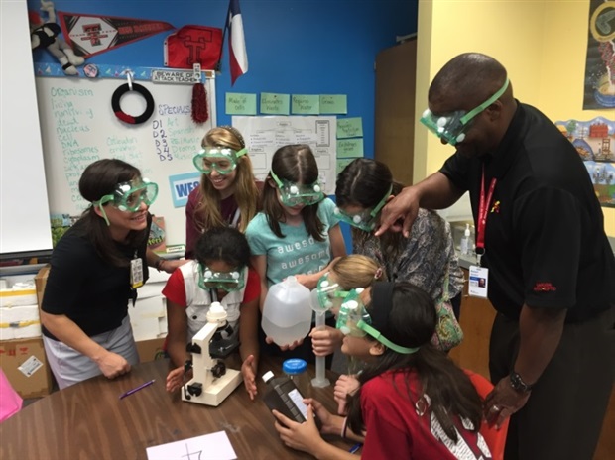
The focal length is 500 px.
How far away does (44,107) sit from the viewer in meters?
3.37

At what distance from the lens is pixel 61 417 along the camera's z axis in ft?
4.94

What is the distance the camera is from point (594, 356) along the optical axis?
57.7 inches

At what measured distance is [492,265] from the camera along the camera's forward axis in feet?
5.00

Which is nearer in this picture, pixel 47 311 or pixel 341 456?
pixel 341 456

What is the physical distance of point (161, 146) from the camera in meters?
3.72

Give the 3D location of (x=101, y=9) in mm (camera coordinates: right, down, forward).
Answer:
(-1429, -1533, 3439)

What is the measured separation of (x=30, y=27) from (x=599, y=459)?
415 cm

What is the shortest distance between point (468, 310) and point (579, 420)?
1.50m

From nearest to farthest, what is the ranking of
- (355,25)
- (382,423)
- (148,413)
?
(382,423), (148,413), (355,25)

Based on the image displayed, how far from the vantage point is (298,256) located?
7.00 feet

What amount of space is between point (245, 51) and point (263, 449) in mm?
2970

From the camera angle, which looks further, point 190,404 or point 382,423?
point 190,404

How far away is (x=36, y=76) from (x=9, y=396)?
7.53 ft

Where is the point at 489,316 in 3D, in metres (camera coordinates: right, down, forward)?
(1.09, 0.52, 2.97)

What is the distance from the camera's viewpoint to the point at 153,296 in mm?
3410

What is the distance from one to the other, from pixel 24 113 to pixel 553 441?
10.8 ft

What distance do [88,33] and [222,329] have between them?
268 centimetres

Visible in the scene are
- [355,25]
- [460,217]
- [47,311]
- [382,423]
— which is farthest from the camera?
[355,25]

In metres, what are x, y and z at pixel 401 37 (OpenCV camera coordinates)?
(0.80, -1.64, 4.22)

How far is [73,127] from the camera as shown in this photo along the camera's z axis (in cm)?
346

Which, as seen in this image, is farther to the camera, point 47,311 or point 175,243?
point 175,243

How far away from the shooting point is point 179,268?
1.94 metres
